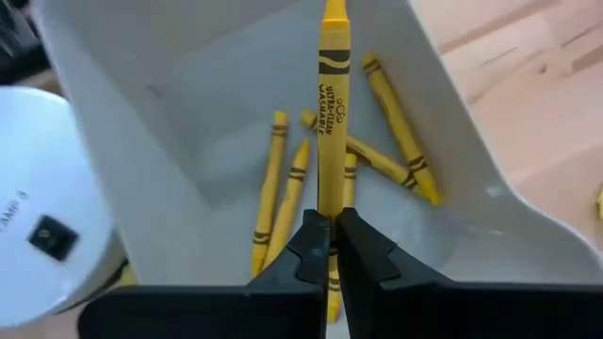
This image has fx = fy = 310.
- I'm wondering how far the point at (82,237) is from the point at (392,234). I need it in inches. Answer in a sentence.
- Measured in 3D, the distance from the point at (392,234) to the point at (82,237) is 6.3 inches.
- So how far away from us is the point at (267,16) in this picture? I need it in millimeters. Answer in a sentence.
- The distance between the lens and the point at (267,16) is 179 millimeters.
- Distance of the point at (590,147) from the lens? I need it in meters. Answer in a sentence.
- The point at (590,147) has a depth from the camera of 0.178 meters.
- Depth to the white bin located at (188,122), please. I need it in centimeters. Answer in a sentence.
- From where the picture was taken, the white bin located at (188,122) is about 17.5 centimeters away.
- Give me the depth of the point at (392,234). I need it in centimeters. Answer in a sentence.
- The point at (392,234) sits 17.3 centimeters from the camera.
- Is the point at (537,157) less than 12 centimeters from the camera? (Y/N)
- N
